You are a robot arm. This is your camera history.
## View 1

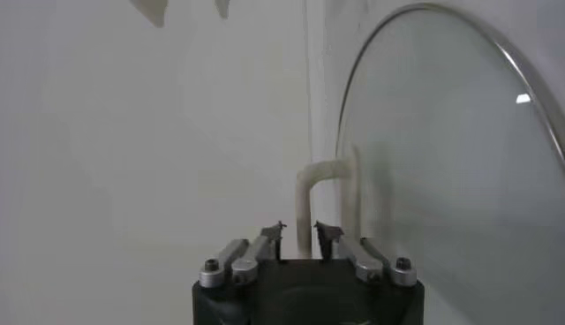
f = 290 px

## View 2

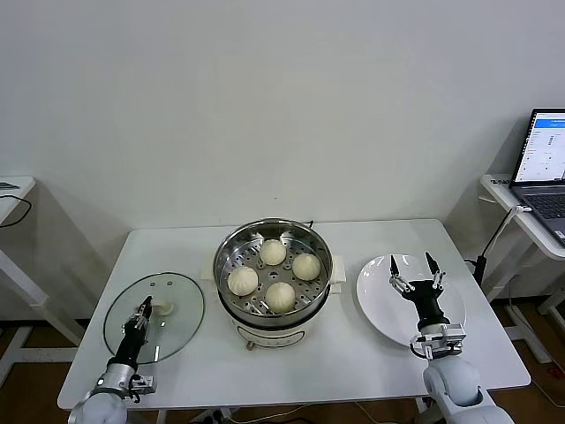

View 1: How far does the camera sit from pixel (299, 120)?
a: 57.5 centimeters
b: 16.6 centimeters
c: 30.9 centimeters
a

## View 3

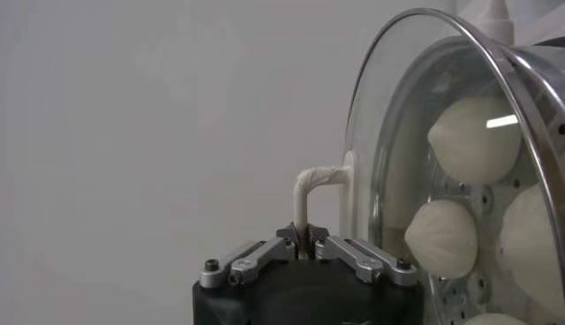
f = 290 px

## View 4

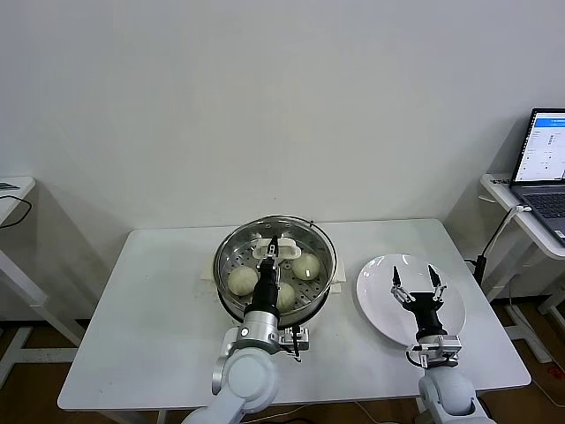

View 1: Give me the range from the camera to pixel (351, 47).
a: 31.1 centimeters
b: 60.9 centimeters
a

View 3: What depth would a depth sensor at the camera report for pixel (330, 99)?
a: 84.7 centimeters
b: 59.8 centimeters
b

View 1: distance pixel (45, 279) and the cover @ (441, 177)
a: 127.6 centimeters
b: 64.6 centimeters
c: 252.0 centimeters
b

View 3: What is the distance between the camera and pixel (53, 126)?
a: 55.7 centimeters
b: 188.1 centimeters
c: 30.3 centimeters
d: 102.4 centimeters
a

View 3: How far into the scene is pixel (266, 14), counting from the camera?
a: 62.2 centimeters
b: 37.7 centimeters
a

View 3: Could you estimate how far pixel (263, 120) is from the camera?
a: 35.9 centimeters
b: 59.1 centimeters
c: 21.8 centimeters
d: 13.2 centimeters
b

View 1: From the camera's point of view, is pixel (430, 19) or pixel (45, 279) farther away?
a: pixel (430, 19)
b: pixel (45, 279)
b

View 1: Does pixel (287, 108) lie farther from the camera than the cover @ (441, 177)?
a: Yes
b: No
a

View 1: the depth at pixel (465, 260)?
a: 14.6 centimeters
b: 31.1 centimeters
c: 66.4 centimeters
a

